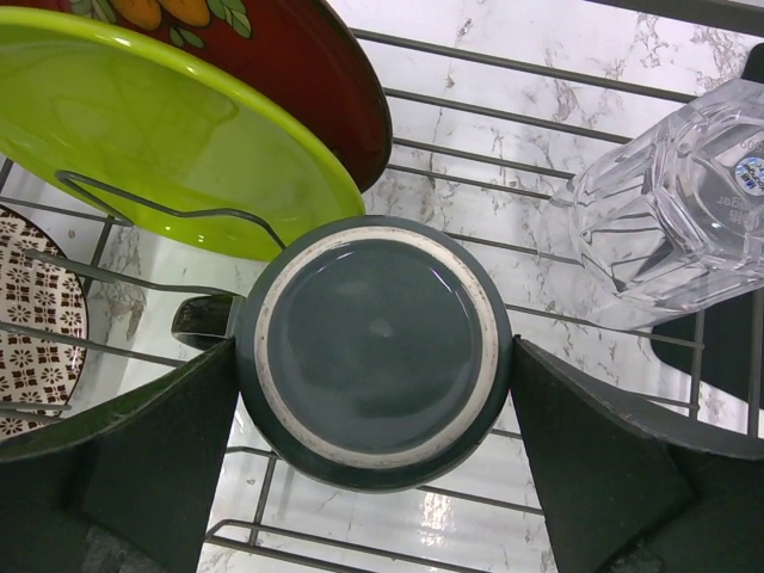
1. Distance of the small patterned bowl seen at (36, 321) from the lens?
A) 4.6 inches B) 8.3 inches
B)
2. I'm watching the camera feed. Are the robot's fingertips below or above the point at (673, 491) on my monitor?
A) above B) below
A)
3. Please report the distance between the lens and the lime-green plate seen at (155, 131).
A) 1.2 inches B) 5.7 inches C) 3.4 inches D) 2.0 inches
B)
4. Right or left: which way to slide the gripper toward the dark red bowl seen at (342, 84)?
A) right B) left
B)
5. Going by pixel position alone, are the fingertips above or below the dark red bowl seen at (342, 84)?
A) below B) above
A)
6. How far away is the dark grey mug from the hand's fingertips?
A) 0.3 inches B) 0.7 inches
B)
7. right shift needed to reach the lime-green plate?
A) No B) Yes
A)
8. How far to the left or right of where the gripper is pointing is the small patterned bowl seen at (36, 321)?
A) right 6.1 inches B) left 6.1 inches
B)
